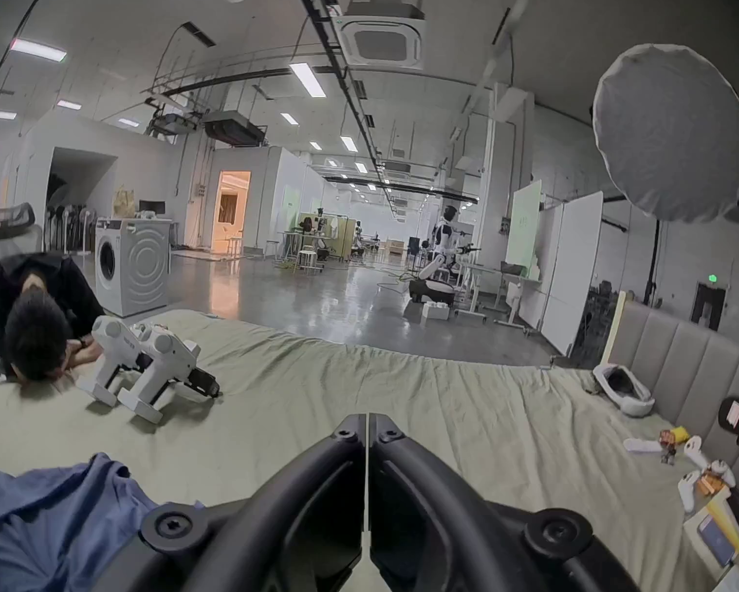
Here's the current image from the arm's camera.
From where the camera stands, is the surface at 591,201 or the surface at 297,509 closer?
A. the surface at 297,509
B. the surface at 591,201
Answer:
A
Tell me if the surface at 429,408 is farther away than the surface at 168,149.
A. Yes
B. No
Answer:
B
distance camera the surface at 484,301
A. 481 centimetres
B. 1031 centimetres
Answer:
A
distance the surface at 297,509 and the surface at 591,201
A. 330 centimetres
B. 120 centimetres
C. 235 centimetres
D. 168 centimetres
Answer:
A
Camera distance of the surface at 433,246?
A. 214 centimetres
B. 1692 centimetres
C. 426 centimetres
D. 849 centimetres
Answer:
C
